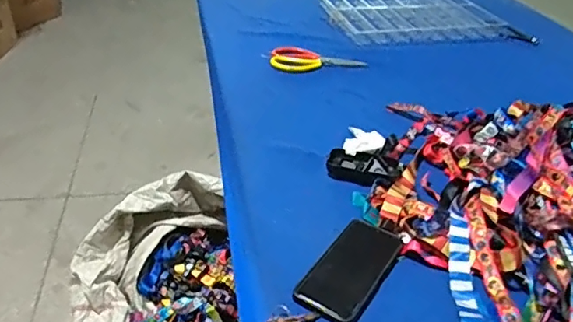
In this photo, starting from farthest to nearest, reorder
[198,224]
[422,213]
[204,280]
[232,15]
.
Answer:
[232,15]
[198,224]
[204,280]
[422,213]

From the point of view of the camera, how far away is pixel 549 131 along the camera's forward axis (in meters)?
0.797

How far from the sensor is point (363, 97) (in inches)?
43.26

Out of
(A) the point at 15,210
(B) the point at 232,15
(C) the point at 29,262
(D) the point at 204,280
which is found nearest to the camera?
(D) the point at 204,280

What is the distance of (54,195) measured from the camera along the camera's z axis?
75.56 inches

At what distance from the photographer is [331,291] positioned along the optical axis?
60.6cm

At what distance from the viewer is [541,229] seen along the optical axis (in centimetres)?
64.9

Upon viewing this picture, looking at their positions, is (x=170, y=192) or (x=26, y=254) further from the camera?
(x=26, y=254)

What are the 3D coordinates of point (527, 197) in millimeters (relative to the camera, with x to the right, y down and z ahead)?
(325, 49, 699)

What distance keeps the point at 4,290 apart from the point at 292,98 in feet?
3.529

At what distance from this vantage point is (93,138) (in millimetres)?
2288

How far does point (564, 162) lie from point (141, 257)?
2.924ft

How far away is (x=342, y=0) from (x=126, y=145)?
3.948 feet

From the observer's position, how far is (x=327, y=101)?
3.591 ft

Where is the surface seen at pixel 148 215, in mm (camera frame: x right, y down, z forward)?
(-328, 128, 1228)

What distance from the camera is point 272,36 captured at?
132.0cm

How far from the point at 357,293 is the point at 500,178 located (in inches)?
11.40

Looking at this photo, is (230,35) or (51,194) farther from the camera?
(51,194)

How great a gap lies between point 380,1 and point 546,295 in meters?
1.104

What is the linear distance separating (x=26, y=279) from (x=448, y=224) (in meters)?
1.361

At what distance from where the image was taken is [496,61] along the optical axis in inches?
58.67

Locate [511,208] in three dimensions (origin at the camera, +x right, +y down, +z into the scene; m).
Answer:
(0.301, 0.064, 0.695)
